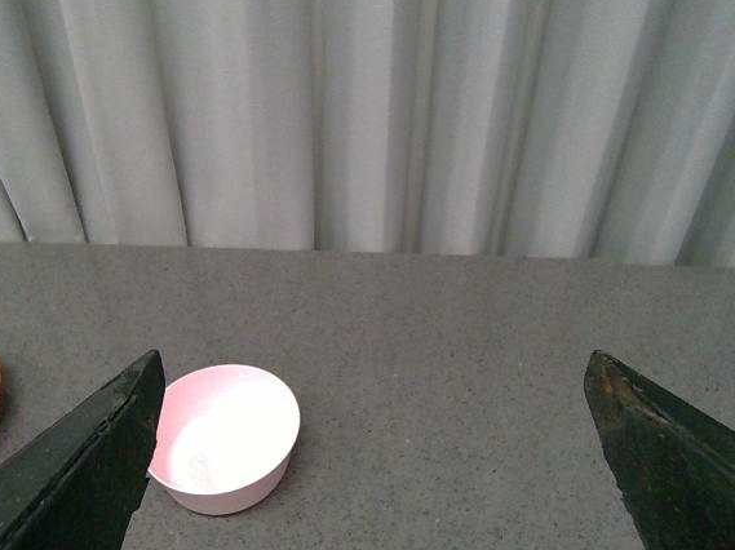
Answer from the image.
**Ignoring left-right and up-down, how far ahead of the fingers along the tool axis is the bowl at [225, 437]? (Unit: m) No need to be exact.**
Approx. 0.22 m

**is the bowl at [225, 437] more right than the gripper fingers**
No

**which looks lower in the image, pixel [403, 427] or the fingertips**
Pixel [403, 427]

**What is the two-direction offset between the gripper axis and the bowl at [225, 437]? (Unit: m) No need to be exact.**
Left by 0.09 m, down by 0.29 m

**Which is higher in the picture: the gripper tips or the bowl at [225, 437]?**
The gripper tips

